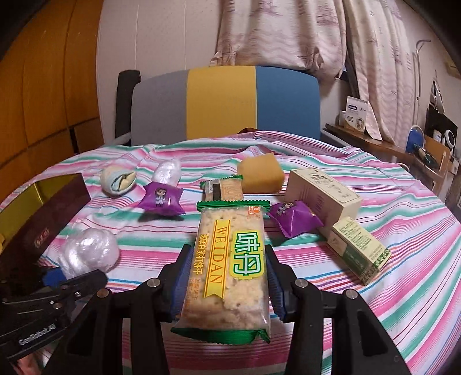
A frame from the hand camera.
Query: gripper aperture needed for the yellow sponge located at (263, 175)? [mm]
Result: 62 mm.
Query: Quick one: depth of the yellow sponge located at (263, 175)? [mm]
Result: 252 mm.
